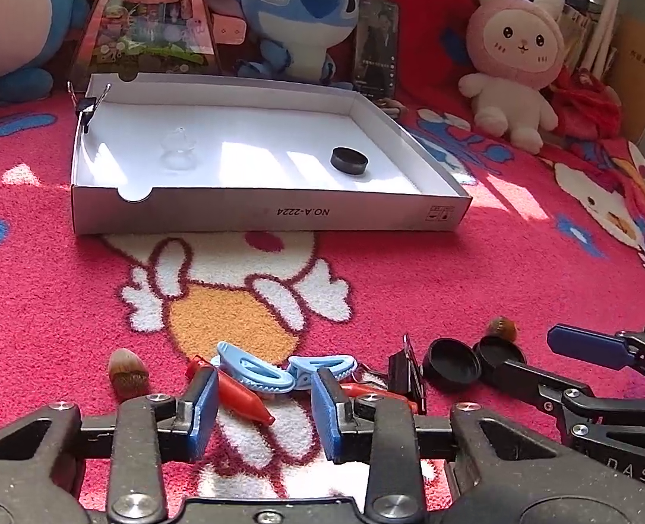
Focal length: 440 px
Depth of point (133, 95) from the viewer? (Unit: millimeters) 401 mm
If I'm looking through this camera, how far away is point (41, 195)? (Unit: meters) 0.26 m
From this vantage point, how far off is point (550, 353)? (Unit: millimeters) 285 mm
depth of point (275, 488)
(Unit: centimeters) 16 cm
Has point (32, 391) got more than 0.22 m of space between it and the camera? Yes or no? no
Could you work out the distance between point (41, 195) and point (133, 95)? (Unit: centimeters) 19 cm
